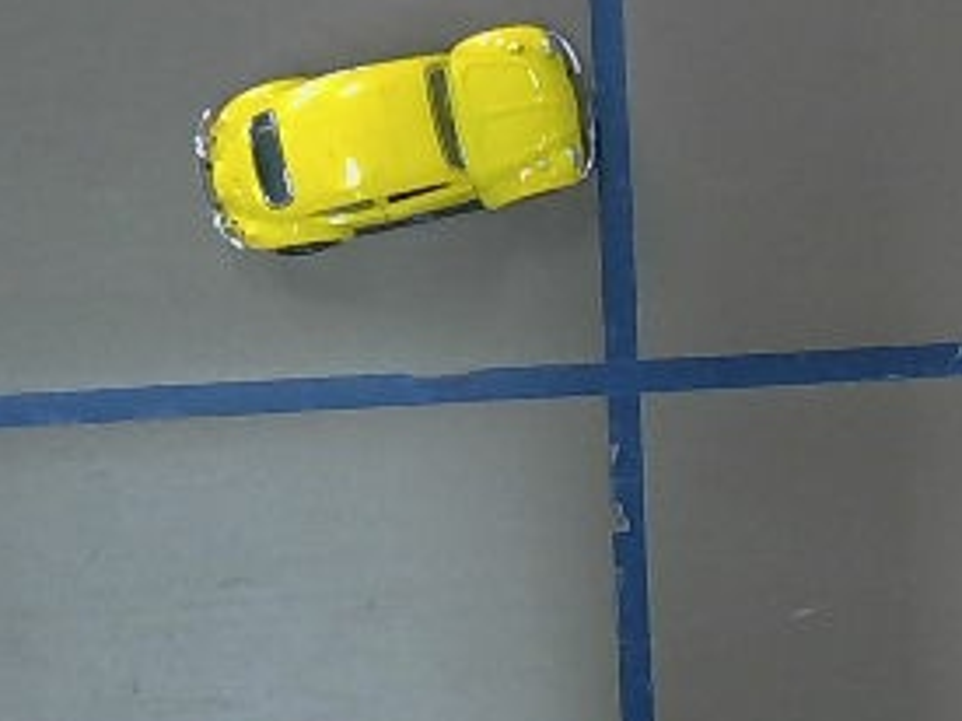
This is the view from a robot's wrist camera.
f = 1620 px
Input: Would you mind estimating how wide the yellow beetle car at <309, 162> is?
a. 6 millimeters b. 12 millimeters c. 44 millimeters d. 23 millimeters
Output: c
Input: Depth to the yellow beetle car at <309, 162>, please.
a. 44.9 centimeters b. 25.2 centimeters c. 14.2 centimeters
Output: a
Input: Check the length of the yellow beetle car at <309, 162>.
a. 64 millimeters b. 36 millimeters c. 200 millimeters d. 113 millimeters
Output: d
